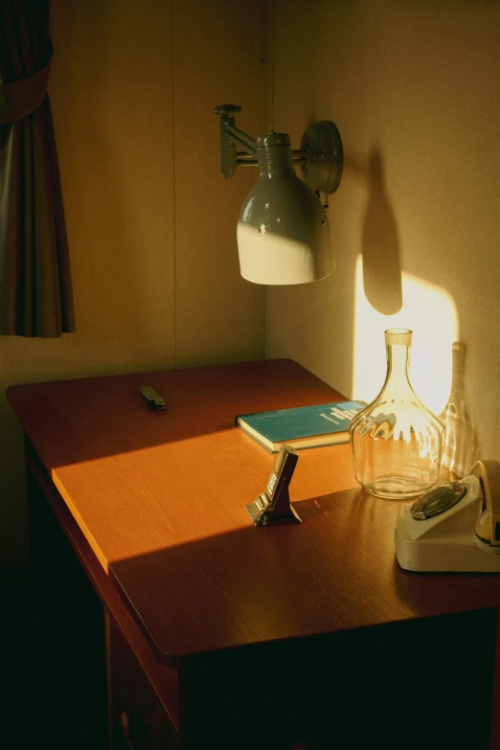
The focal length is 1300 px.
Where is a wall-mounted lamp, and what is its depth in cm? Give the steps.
Pixel: (283, 200)
Opposite edges: (277, 133), (292, 283)
Apparent span = sqrt((292 - 277)^2 + (283 - 133)^2) = 151 px
Real span: about 21.1 cm
Distance from the camera = focal length * real span / apparent span = 1300 * 21.1 / 151 = 181.7 cm
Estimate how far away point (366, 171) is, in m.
2.048
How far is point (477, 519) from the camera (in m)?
1.578
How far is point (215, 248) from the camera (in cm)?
247.3
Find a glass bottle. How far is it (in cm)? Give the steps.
Pixel: (397, 432)
Opposite edges: (396, 497), (397, 329)
Apparent span = sqrt((397 - 396)^2 + (497 - 329)^2) = 168 px
Real span: about 23.1 cm
Distance from the camera = focal length * real span / apparent span = 1300 * 23.1 / 168 = 178.8 cm
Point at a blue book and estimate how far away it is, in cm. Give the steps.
Pixel: (301, 425)
Opposite edges: (243, 431), (364, 407)
Apparent span = sqrt((364 - 243)^2 + (431 - 407)^2) = 123 px
Real span: about 18.8 cm
Distance from the camera = focal length * real span / apparent span = 1300 * 18.8 / 123 = 198.7 cm
